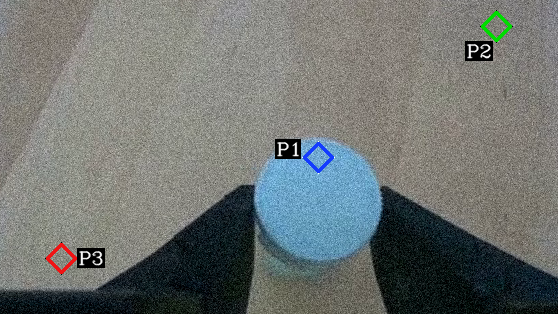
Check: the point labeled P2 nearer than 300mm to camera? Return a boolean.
true
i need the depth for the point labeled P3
~152mm
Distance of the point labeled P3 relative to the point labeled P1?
~107mm
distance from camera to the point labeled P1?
~97mm
